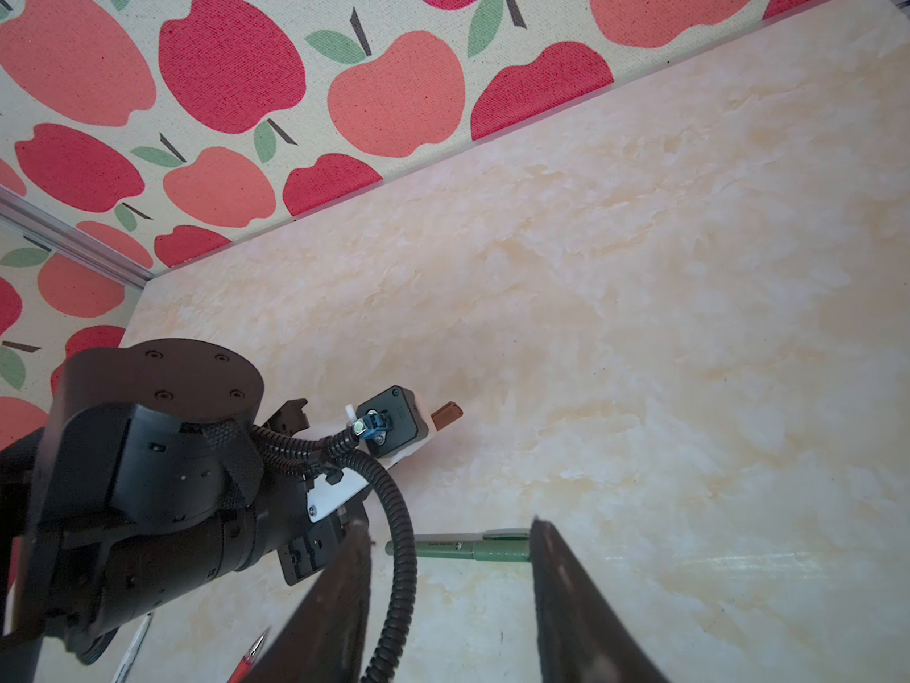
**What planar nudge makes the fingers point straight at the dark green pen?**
4.2 cm right, then 17.6 cm down

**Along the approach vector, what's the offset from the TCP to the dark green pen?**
12.2 cm

